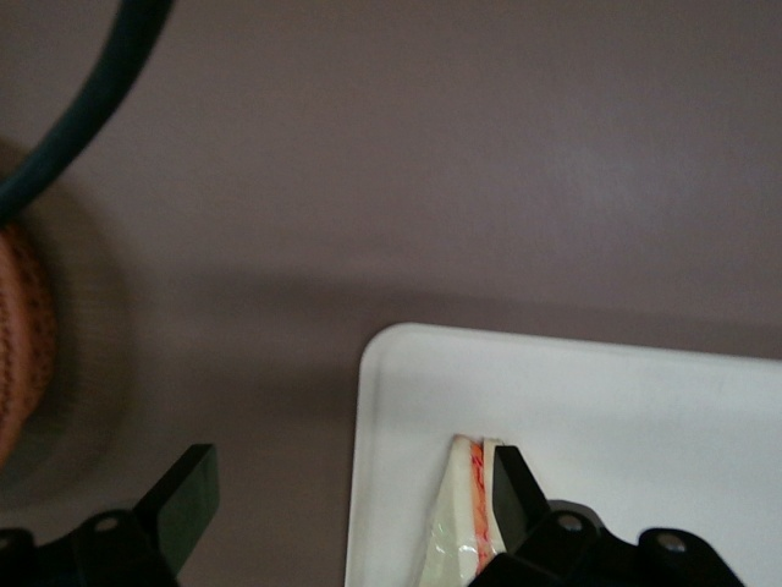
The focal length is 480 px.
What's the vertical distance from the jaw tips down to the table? To bring its tips level with the table, the hand must descend 6.3in.
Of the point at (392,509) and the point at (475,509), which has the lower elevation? Of the point at (392,509) and the point at (475,509), the point at (392,509) is lower.
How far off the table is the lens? The camera is 12.3in above the table.
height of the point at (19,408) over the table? Measured up from the table, the point at (19,408) is at 2.3in.
